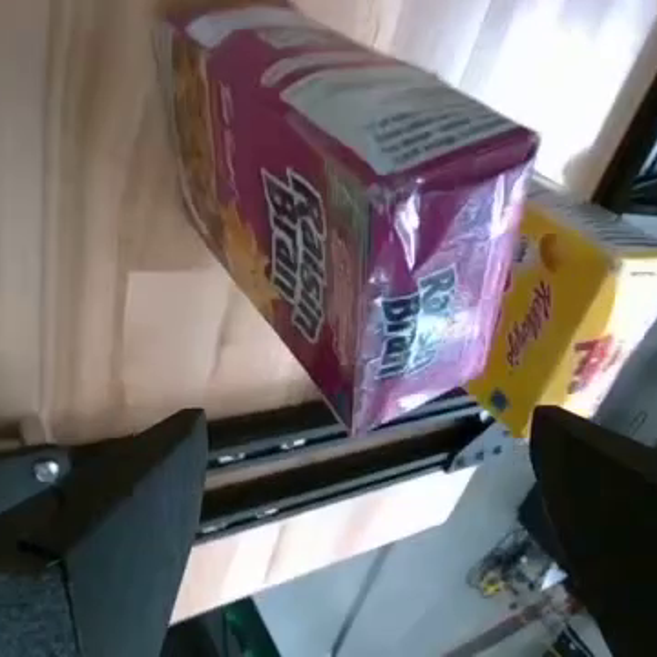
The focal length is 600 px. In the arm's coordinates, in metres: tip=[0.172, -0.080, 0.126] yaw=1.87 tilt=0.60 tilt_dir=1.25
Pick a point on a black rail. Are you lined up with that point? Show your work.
Black rail: at (327, 464)
Where the gripper would land if lowered straight down: (149, 151)
Gap right in the picture ≈ 0.072 m
Gap up in the picture ≈ -0.213 m
Picture right, in the arm's axes = (cos(yaw), sin(yaw)) = (cos(1.87), sin(1.87)) = (-0.295, 0.956)
Picture up, in the arm's axes = (-sin(yaw), cos(yaw)) = (-0.956, -0.295)
Move = gap right * picture right + gap up * picture up = 0.072 * (-0.295, 0.956) + (-0.213) * (-0.956, -0.295) = (0.182, 0.132) m
Goal = tip + move = (0.172, -0.080) + (0.182, 0.132) = (0.354, 0.052) m
Length of the move = sqrt(0.182^2 + 0.132^2) = 0.225 m
Lined up (within 0.02 m)? 0.225 >= 0.02, so no
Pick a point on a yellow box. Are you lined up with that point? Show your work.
Yellow box: at (573, 329)
Where the gripper would land if lowered straight down: (149, 151)
Gap right in the picture ≈ 0.092 m
Gap up in the picture ≈ -0.031 m
Picture right, in the arm's axes = (cos(yaw), sin(yaw)) = (cos(1.87), sin(1.87)) = (-0.295, 0.956)
Picture up, in the arm's axes = (-sin(yaw), cos(yaw)) = (-0.956, -0.295)
Move = gap right * picture right + gap up * picture up = 0.092 * (-0.295, 0.956) + (-0.031) * (-0.956, -0.295) = (0.002, 0.097) m
Goal = tip + move = (0.172, -0.080) + (0.002, 0.097) = (0.174, 0.017) m
Length of the move = sqrt(0.002^2 + 0.097^2) = 0.097 m
Lined up (within 0.02 m)? 0.097 >= 0.02, so no
